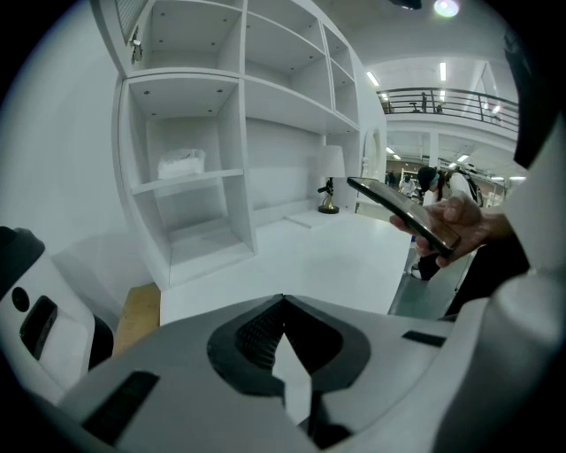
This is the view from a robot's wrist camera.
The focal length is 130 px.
**Work out how far the point at 220,111 is from the camera's viewpoint.
a: 15 inches
b: 25 inches**
a

**I'd like the distance from the camera to the big white shelf at 238,132.
a: 25 inches
b: 12 inches**
b

**In this image, is the white worktop at 318,257 over 7 inches away from the camera?
a: Yes
b: No**
a

**How far away from the viewer does the point at 277,272 sit?
a: 4 inches
b: 14 inches
c: 8 inches**
b

**Which has the larger depth value, the point at 284,273 or the point at 345,119?
a: the point at 284,273
b: the point at 345,119**
b

